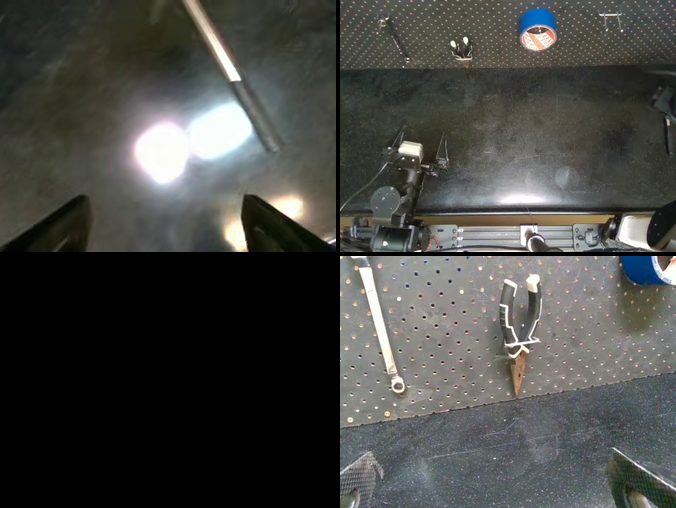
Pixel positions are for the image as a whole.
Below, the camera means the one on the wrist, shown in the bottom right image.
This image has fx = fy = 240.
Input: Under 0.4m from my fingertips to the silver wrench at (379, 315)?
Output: yep
